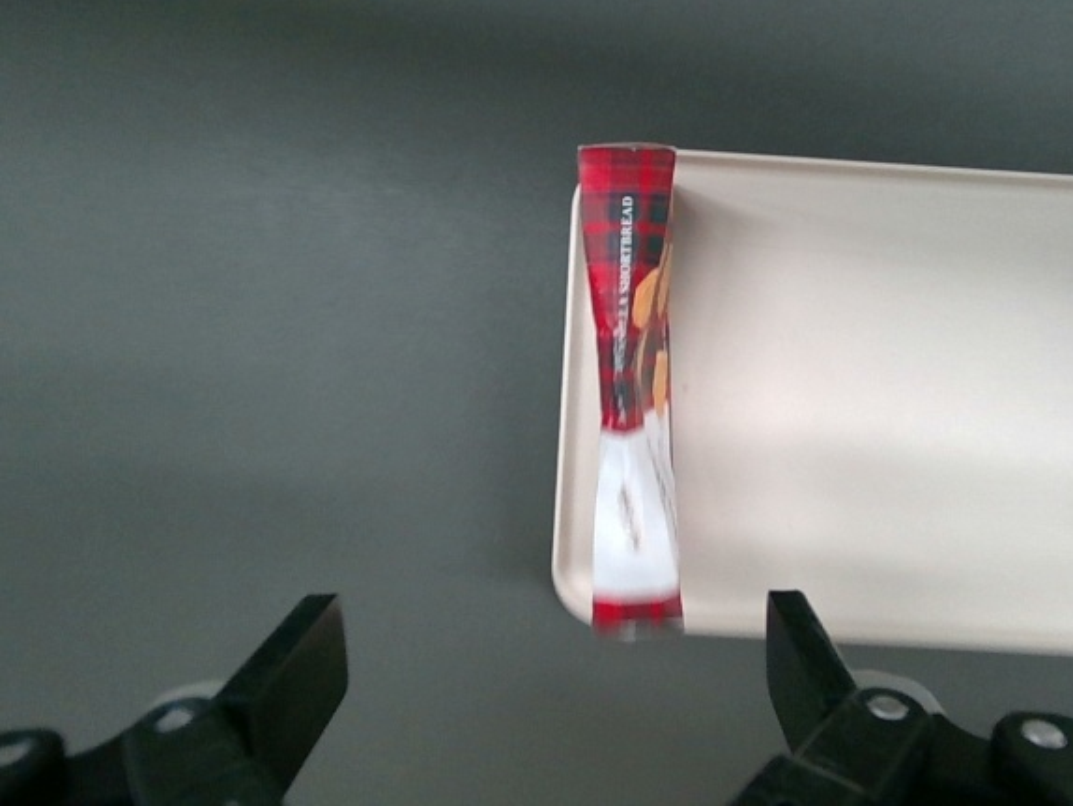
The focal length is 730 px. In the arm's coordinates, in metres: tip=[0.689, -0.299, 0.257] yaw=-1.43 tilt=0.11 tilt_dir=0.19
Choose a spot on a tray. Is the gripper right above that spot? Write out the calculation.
Tray: pixel (937, 365)
Going straight down, the gripper lands at: (583, 434)
Error right in the image ≈ 0.202 m
Error up in the image ≈ 0.037 m
Image right, in the arm's axes = (cos(yaw), sin(yaw)) = (cos(-1.43), sin(-1.43)) = (0.140, -0.990)
Image up, in the arm's axes = (-sin(yaw), cos(yaw)) = (0.990, 0.140)
Move = error right * image right + error up * image up = 0.202 * (0.140, -0.990) + 0.037 * (0.990, 0.140) = (0.065, -0.195) m
Goal = tip + move = (0.689, -0.299) + (0.065, -0.195) = (0.754, -0.494) m
Distance to move = sqrt(0.065^2 + (-0.195)^2) = 0.206 m
Lined up (within 0.02 m)? 0.206 >= 0.02, so no
